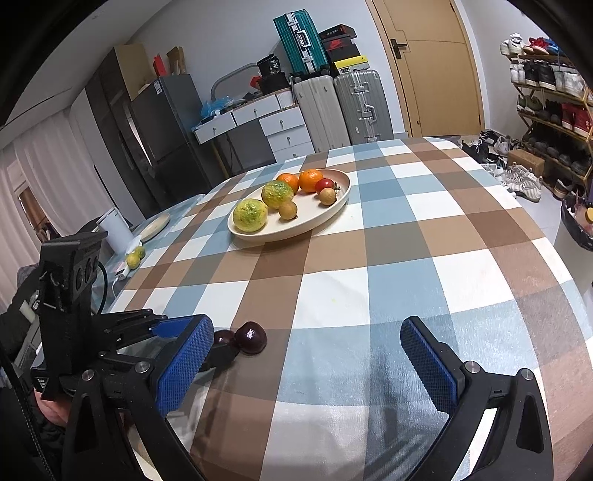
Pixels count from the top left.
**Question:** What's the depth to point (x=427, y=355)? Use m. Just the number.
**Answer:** 0.08

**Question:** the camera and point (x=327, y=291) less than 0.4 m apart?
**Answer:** yes

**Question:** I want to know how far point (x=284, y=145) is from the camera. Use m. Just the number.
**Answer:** 1.74

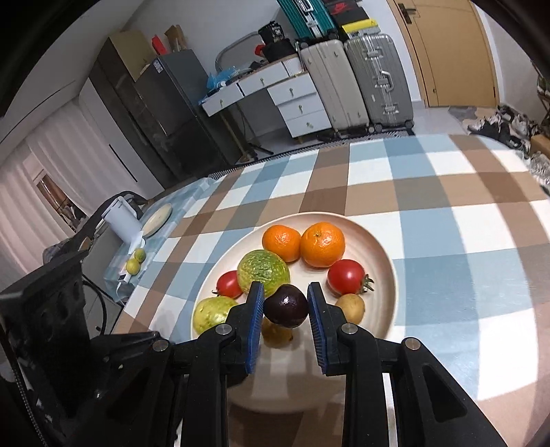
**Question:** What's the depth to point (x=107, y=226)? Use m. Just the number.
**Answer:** 0.93

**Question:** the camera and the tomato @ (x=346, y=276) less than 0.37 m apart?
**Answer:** yes

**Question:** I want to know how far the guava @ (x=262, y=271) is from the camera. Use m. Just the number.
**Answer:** 0.18

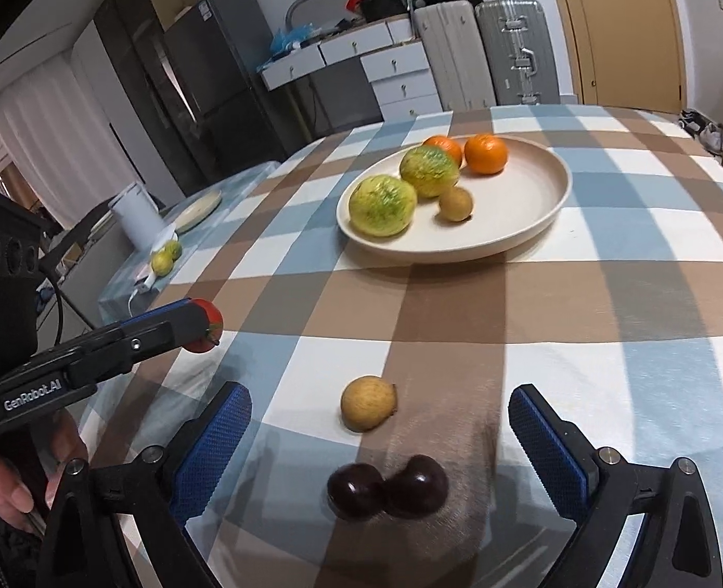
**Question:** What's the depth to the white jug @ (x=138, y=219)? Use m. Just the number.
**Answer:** 0.87

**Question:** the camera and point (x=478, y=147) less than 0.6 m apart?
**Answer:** yes

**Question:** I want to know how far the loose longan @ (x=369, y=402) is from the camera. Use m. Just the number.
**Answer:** 0.14

